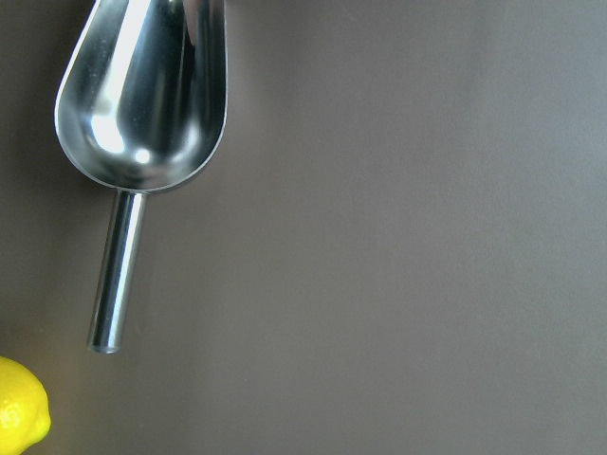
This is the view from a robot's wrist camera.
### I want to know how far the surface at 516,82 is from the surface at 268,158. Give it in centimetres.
18.2

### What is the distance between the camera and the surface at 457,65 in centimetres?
30.5

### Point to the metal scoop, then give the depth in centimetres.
143,95, 28.2 cm

